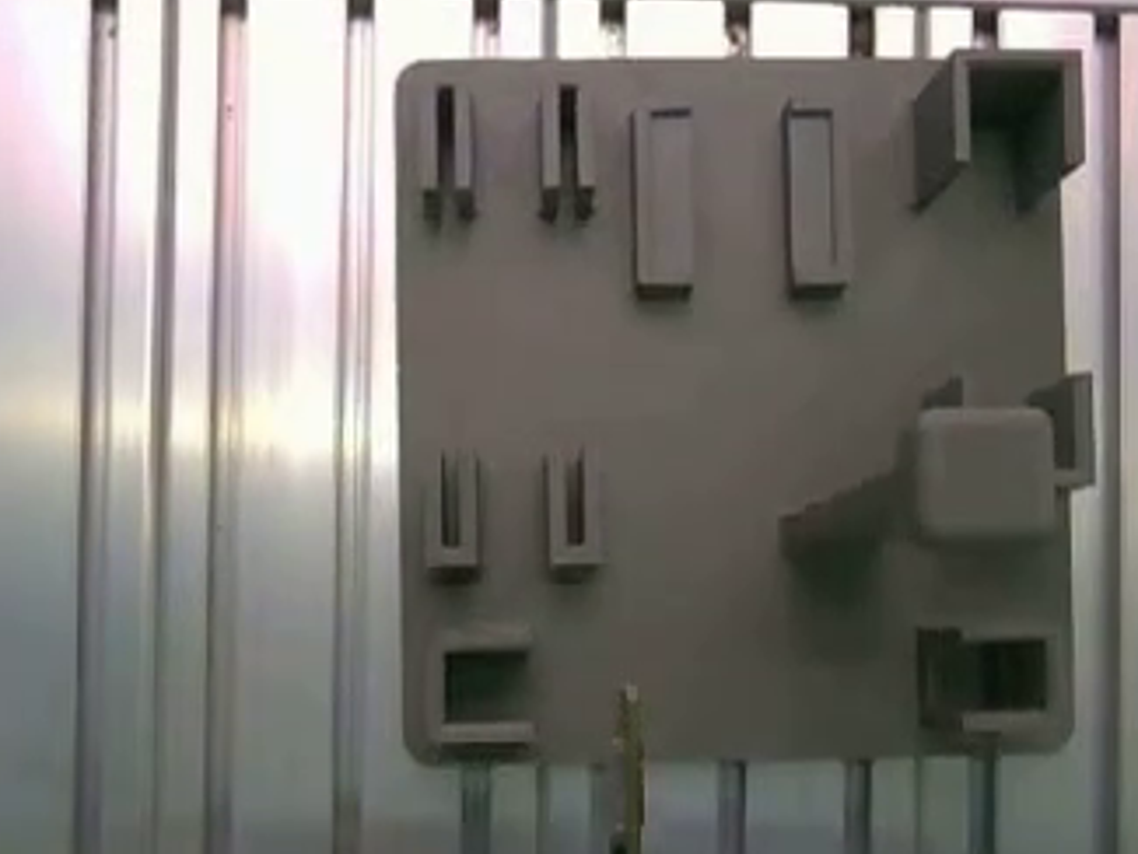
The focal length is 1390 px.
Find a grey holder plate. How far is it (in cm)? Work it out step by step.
Location: (744, 414)
Endpoints: (739, 65), (751, 758)
Apparent span = sqrt((751 - 739)**2 + (758 - 65)**2) = 693 px
Actual span ~ 21.5 cm
Depth = focal length * actual span / apparent span = 1390 * 21.5 / 693 = 43.1 cm
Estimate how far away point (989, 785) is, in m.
0.43
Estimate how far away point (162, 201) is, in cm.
43.2
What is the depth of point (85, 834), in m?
0.43
